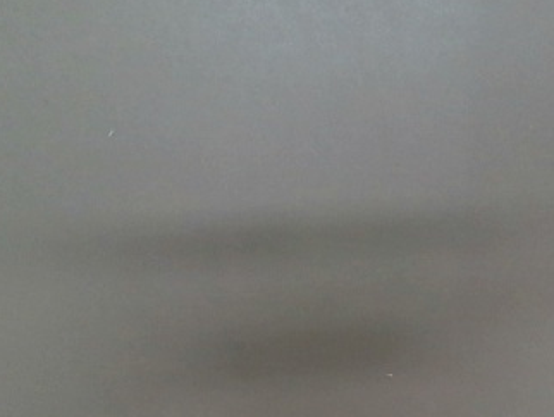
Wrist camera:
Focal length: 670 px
1. distance camera the point at (265, 262)
Measure in cm. Leave out the unit.
53
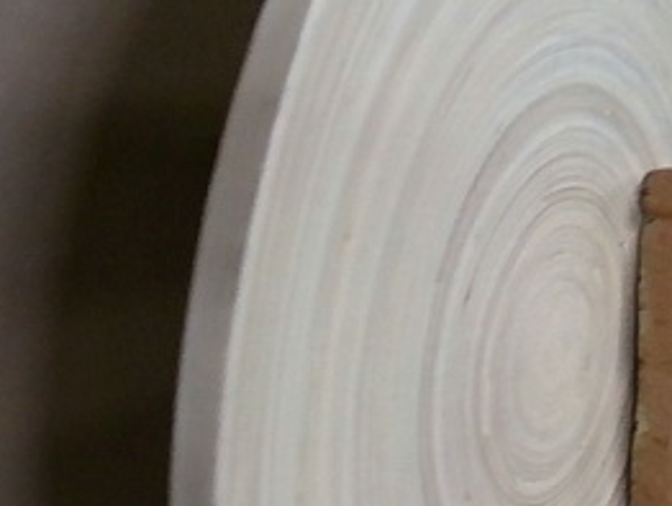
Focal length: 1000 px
2. distance camera the point at (288, 219)
Measure in cm. Leave out the unit.
13
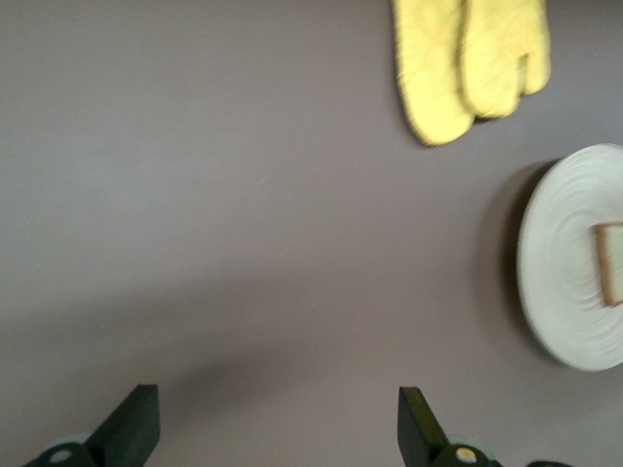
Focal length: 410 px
3. distance camera the point at (346, 20)
Measure in cm. Leave out the unit.
43
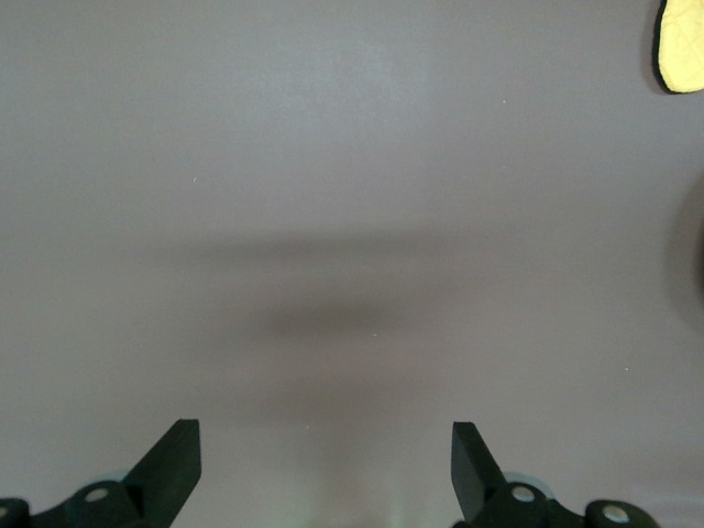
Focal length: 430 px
4. distance camera the point at (475, 252)
Measure in cm. Leave out the unit.
54
